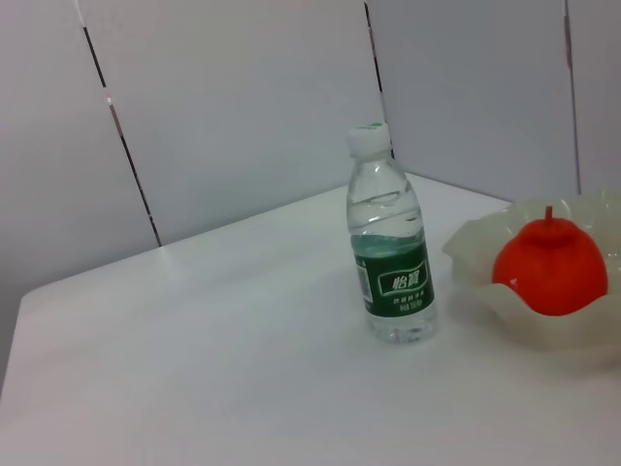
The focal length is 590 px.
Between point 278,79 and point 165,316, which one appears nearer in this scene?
point 165,316

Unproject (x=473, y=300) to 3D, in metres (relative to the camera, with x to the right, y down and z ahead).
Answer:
(0.143, 0.060, 0.540)

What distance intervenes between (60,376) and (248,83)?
19.73 inches

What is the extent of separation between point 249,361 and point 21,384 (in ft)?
0.78

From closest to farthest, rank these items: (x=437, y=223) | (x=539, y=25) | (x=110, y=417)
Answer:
(x=110, y=417)
(x=539, y=25)
(x=437, y=223)

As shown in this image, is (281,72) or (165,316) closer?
(165,316)

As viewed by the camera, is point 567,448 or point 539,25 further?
point 539,25

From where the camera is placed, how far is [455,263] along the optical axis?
0.50m

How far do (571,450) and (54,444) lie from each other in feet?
1.25

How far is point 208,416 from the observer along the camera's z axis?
461 millimetres

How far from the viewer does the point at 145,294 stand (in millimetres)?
729

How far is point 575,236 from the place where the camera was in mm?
467

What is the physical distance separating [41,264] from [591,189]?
2.387 feet

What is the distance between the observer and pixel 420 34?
0.81m

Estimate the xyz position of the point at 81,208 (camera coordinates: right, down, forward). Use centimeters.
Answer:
(-33.9, -3.8, 85.3)

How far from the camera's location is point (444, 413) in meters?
0.40

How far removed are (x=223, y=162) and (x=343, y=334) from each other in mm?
458

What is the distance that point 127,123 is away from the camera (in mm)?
843

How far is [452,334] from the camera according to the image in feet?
1.62

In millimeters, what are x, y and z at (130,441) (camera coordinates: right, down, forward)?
(-143, 159, 456)

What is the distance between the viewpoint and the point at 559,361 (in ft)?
1.41

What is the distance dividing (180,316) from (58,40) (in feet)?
1.37

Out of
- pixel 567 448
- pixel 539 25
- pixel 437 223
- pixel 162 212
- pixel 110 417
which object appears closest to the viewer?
pixel 567 448
